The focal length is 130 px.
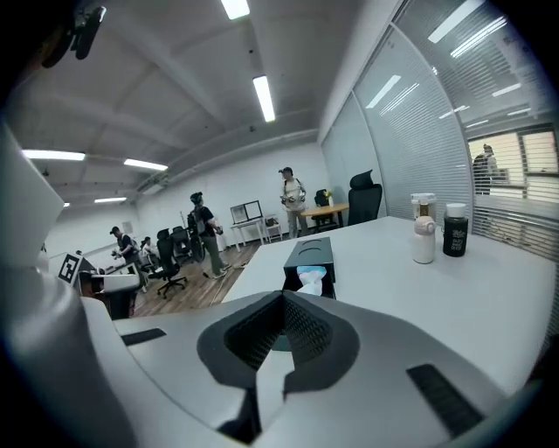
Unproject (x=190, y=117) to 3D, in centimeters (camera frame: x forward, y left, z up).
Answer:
(231.4, 222.7, 262.4)

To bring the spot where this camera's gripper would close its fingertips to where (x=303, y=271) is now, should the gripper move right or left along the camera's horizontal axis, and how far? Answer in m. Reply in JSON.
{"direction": "right", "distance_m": 0.066}

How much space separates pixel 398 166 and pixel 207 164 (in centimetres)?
440.4

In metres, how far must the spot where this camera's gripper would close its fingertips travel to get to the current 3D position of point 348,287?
0.298

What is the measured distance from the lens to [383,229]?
612 millimetres

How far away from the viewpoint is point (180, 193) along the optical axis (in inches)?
158.99

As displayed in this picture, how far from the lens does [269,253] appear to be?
0.746 metres

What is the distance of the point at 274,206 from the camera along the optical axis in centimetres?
390.4

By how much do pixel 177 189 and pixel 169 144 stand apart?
5.540 ft

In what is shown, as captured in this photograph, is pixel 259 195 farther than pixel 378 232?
Yes

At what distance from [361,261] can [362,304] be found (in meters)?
0.204

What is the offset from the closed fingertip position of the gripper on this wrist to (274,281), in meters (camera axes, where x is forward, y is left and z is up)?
(0.342, 0.019, -0.147)

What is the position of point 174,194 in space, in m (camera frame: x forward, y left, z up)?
(4.048, 3.995, 1.126)

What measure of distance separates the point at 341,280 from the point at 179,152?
5.272 meters

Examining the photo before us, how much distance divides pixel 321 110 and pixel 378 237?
341.0 cm

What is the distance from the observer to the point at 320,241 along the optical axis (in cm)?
54.0

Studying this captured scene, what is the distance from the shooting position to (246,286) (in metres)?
0.449

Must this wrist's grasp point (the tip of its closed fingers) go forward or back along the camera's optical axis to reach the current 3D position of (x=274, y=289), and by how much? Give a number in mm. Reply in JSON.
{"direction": "forward", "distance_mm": 292}

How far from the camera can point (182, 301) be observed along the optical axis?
157.5 cm

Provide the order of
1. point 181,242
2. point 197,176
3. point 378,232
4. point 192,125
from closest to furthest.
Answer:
point 378,232 → point 192,125 → point 181,242 → point 197,176

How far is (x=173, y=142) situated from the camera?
2.791 meters

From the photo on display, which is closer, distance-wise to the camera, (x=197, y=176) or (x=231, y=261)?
(x=231, y=261)

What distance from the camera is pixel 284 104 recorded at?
8.757 feet

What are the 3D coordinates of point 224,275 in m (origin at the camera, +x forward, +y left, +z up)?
(2.247, 1.071, -0.928)

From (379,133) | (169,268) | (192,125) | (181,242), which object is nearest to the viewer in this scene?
(379,133)

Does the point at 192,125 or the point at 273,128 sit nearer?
the point at 192,125

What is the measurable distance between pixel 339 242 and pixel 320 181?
3462 millimetres
